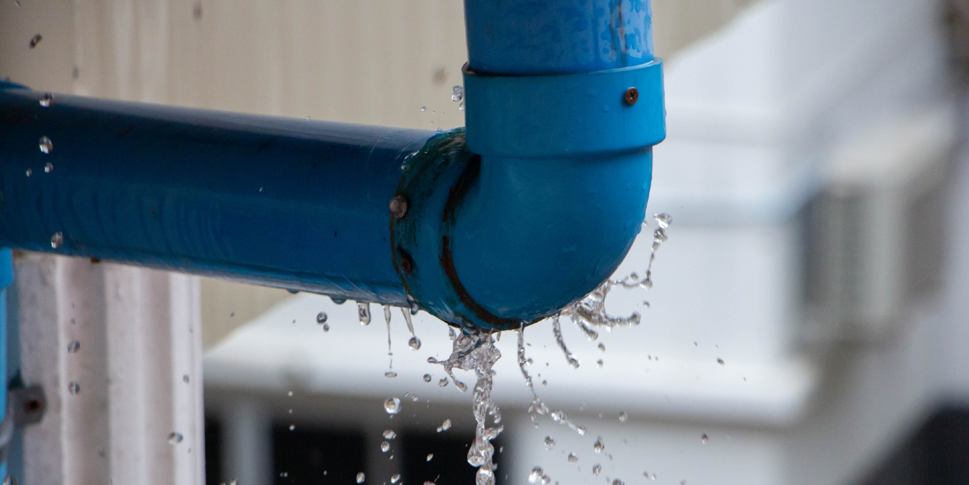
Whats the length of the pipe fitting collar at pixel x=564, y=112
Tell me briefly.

8.5 centimetres, roughly.

